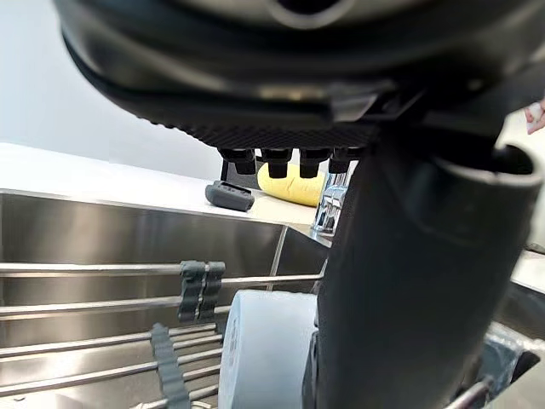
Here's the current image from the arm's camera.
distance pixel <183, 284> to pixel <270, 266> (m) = 0.229
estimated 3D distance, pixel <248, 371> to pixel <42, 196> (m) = 0.303
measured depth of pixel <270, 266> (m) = 0.430
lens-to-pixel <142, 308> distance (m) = 0.201
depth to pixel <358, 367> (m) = 0.064
